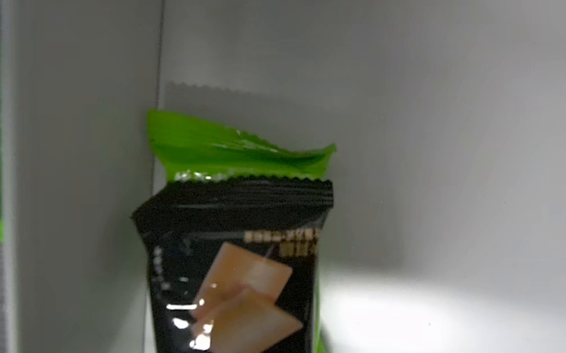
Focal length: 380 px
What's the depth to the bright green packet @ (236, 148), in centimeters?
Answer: 11.0
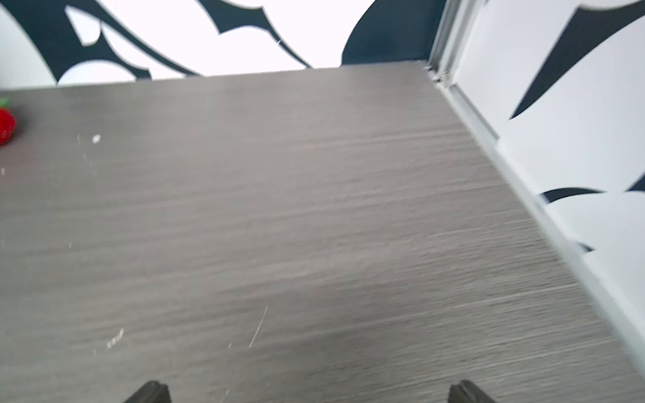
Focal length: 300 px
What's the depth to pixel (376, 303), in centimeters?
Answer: 20.7
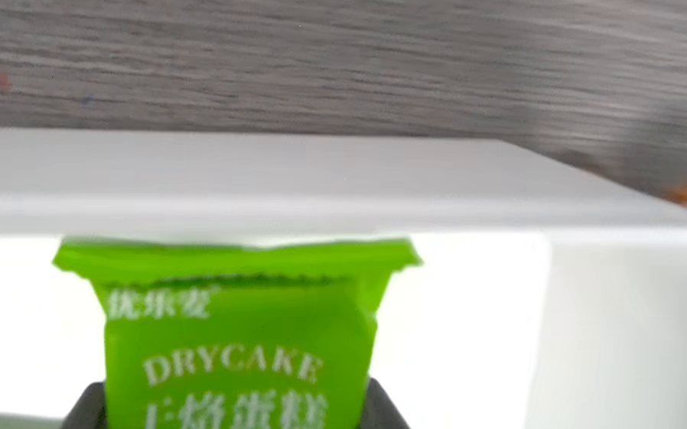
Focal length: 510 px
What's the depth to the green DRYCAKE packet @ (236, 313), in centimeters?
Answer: 7.1
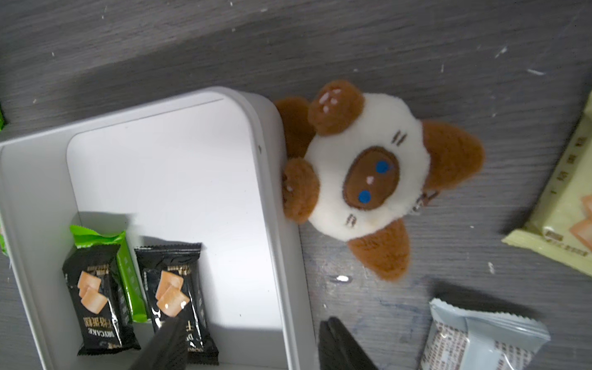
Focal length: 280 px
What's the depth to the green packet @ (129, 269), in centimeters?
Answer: 20.6
